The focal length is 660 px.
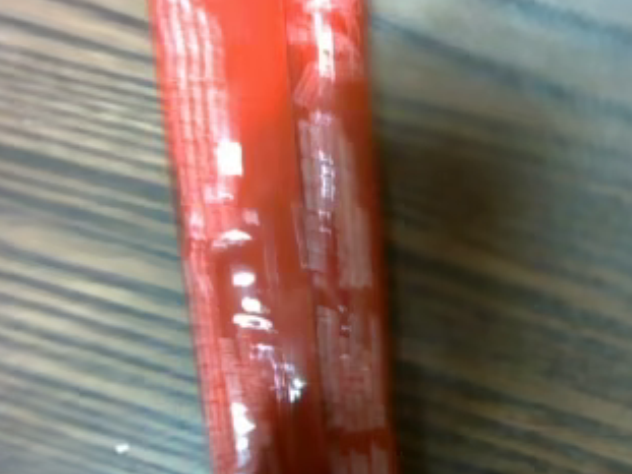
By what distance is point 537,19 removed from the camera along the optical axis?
0.293 ft

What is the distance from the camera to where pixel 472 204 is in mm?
94

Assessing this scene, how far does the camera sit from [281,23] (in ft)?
0.305

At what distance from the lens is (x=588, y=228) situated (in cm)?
9.1

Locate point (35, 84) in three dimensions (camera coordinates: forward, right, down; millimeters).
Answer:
(106, -41, -23)

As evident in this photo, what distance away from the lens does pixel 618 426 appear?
9.3 cm

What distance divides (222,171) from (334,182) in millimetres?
16

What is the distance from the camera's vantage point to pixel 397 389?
100 mm

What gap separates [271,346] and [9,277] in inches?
1.76

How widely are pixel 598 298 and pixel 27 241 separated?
8.8 centimetres

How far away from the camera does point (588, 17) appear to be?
0.088 metres

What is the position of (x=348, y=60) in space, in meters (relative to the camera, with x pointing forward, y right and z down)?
(0.092, 0.005, -0.024)

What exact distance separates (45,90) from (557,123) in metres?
0.076

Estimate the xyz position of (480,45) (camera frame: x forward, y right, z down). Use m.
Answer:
(0.091, 0.023, -0.027)

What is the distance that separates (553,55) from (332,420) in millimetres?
61

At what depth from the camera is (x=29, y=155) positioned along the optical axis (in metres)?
0.107

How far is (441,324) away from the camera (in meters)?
0.097

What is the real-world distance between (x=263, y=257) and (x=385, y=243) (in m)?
0.018
